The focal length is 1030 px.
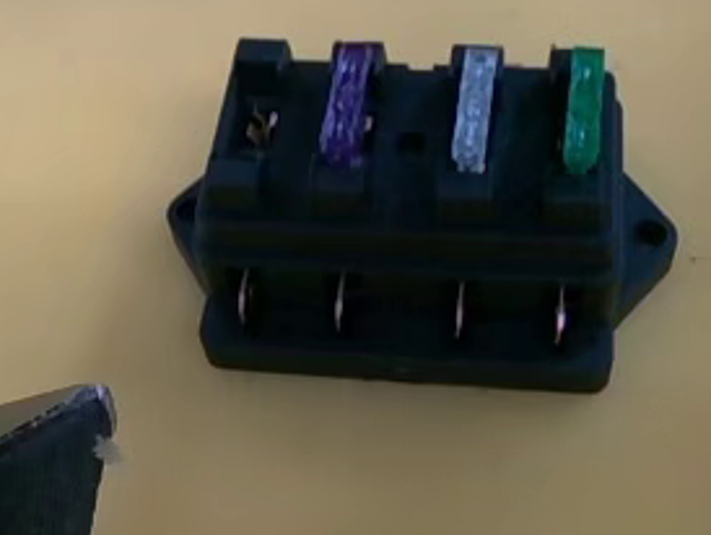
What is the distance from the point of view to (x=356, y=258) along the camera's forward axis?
14.6 cm

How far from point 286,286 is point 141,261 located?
0.04 metres

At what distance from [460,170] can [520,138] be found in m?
0.01

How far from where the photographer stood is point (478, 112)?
140 millimetres

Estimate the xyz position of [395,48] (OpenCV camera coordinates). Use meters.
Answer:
(0.008, -0.041, 0.197)

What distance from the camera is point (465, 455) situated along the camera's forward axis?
0.508 ft

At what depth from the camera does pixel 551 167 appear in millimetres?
141

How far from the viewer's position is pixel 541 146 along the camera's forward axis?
14.5 cm

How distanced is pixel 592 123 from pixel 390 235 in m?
0.03

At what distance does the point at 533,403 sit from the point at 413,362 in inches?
0.81

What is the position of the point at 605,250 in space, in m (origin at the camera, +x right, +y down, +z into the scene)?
(0.034, -0.002, 0.139)

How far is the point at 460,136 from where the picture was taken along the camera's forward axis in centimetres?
14.0

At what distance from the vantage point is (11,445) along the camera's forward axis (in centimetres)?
7.9

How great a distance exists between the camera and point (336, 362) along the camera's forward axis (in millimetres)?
156

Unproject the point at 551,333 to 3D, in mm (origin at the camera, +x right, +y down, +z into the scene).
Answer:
(29, 10, 150)

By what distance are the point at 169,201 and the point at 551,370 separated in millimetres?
74

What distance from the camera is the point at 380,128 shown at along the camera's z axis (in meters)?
0.15

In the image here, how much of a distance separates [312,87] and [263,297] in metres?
0.03
